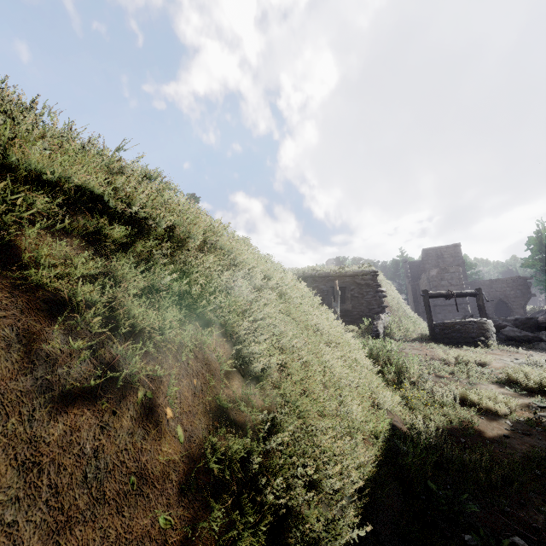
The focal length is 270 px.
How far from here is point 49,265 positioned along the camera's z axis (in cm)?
145

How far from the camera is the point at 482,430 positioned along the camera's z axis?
151 inches

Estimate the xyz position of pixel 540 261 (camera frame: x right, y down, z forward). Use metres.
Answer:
(30.14, -1.30, 30.77)

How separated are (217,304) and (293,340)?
1.03m

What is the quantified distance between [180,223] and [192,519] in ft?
6.14

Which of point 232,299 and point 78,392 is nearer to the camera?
point 78,392

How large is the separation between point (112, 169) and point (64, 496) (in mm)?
1968

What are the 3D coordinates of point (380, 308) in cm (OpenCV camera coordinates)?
(497, 164, 1268)

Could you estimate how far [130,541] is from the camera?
1.13 meters

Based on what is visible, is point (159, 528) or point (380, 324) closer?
point (159, 528)

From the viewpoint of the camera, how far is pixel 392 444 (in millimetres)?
2912

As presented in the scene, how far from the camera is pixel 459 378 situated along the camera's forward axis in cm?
577

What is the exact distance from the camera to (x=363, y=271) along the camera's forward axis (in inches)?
532

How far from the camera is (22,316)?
4.08 ft

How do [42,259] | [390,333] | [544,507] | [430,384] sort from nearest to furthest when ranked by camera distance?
[42,259], [544,507], [430,384], [390,333]

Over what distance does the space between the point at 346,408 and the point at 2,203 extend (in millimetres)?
2930

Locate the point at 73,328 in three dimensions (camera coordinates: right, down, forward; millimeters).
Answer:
(-998, 280, 1368)

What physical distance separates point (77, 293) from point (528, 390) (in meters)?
7.31

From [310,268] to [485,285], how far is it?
2754 cm

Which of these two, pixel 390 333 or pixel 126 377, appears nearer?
pixel 126 377

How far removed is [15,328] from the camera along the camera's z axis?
47.3 inches

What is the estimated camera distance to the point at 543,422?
13.2ft

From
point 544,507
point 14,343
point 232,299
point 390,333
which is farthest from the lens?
point 390,333
